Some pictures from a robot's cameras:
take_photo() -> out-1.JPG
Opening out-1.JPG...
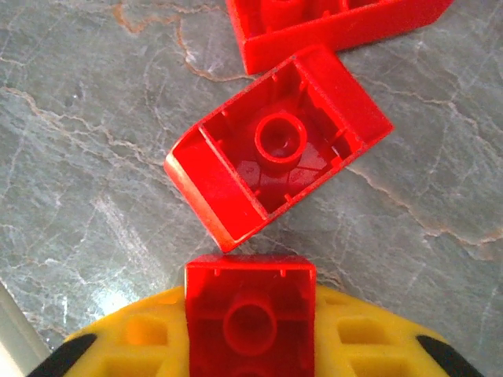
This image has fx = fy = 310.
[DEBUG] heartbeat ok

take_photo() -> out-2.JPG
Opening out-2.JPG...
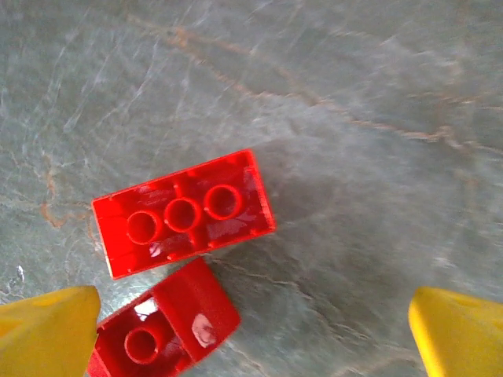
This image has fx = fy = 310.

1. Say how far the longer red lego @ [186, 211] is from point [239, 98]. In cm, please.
approx. 6 centimetres
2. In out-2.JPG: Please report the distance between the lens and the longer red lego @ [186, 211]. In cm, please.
approx. 12 centimetres
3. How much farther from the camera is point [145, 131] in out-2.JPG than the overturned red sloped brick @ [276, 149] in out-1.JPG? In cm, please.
5 centimetres
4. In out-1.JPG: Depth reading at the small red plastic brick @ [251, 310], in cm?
approx. 7 centimetres
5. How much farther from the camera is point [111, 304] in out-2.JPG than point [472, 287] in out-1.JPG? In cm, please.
4 centimetres
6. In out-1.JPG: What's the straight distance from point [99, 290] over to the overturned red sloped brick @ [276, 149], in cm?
approx. 7 centimetres
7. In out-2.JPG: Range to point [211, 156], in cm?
approx. 14 centimetres
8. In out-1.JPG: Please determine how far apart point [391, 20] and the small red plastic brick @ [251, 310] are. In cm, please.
approx. 9 centimetres
